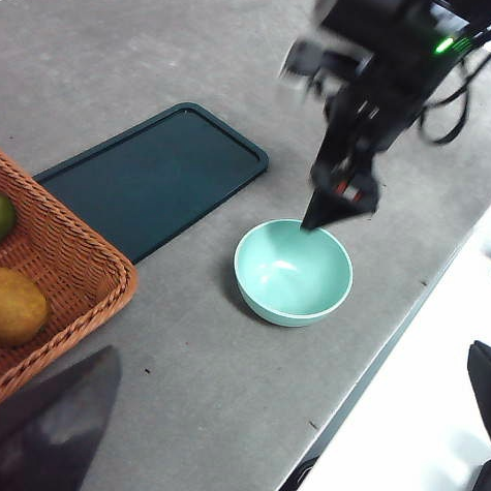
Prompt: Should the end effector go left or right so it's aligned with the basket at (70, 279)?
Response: Left.

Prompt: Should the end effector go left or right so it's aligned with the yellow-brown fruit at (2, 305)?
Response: Left.

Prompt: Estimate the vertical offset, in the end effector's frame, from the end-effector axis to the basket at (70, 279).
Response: 12.1cm down.

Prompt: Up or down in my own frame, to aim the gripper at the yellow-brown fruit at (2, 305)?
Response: Down.

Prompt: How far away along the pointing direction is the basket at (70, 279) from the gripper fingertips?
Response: 30.9cm.

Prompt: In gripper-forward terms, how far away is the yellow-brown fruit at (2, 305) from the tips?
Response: 23.7cm.

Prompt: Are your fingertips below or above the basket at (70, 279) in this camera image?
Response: Below.

